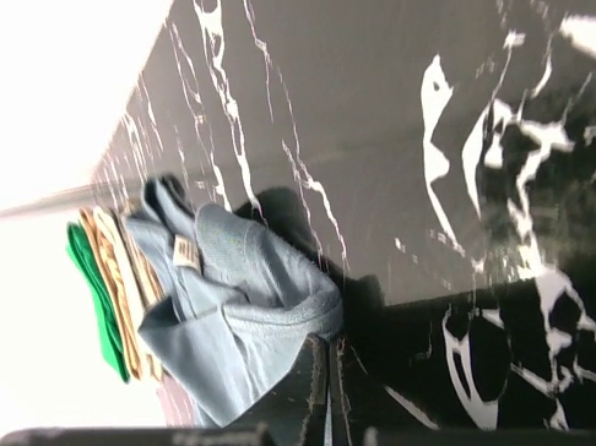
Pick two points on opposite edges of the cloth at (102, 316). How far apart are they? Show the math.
Actual span ≈ 21.4 cm
Edge pixels: (71, 223), (125, 381)
Apparent span = sqrt((125 - 71)^2 + (381 - 223)^2) = 167 px
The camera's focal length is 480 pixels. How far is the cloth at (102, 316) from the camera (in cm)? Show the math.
Distance = focal length * actual span / apparent span = 480 * 21.4 / 167 = 61.5 cm
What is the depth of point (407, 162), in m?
0.101
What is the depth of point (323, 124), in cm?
12.5
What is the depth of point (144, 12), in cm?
21.6
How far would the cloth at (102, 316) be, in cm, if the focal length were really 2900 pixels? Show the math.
Distance = focal length * actual span / apparent span = 2900 * 21.4 / 167 = 371.6 cm
